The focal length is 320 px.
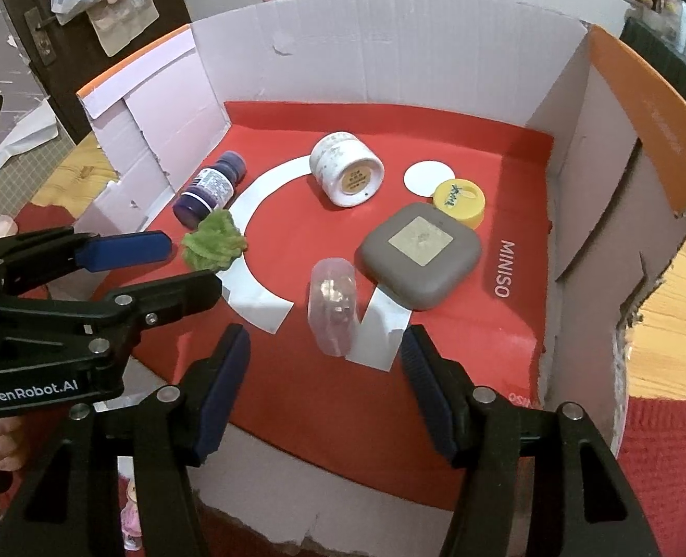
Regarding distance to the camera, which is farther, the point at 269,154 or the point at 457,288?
the point at 269,154

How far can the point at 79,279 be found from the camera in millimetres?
159

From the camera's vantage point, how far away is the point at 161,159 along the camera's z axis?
199 mm

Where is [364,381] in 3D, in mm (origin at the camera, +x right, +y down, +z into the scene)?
(9, 43, 129)

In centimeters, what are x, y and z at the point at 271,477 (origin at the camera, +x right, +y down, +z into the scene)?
(-2.6, 7.7, 10.4)

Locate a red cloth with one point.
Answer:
(681,464)

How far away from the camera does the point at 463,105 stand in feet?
0.552

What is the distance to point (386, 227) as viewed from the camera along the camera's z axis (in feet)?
0.500

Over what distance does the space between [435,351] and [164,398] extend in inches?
3.16

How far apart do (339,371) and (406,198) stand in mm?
108

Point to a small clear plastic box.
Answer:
[333,305]

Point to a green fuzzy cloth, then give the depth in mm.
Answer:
(214, 248), 155 mm

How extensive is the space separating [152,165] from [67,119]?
3.743 feet

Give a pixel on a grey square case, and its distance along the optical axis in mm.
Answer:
[420,255], 138 mm

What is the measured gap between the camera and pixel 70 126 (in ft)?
2.521

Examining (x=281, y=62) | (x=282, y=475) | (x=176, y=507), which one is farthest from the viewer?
(x=281, y=62)

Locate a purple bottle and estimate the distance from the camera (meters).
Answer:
(209, 188), 0.179 meters

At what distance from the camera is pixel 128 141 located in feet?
0.557

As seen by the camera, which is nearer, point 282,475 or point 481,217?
point 282,475

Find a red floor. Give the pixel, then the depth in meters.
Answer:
[509,333], 0.129 meters

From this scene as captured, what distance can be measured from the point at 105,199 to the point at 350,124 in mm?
182

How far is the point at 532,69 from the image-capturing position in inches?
5.00

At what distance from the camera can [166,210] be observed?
21.1 centimetres
